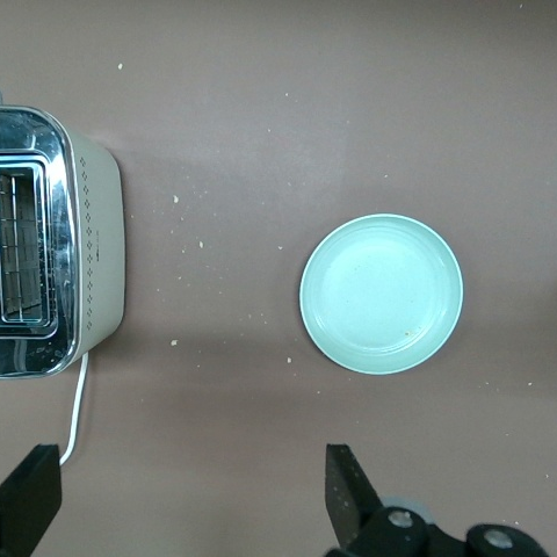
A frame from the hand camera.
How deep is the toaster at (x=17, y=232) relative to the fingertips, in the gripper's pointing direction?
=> Estimated 27.2 cm.
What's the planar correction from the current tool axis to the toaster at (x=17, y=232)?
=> Move the gripper 18.6 cm to the left and 8.7 cm up.
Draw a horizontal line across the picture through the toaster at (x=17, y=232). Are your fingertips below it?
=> Yes.
